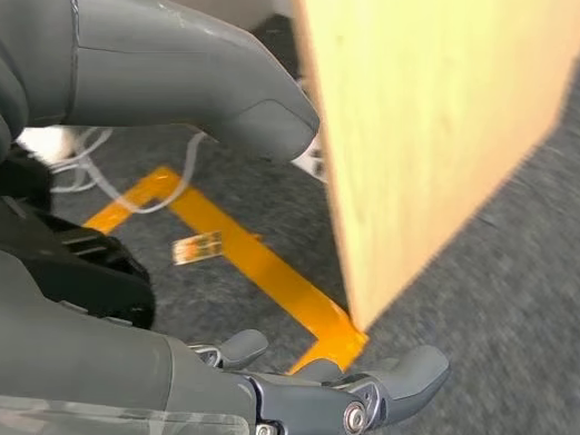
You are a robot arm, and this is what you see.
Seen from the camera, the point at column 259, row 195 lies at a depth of 94 cm.
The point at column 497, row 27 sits 54 cm from the camera.
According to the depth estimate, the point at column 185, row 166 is 103 cm from the camera.
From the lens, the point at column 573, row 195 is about 82 cm away.
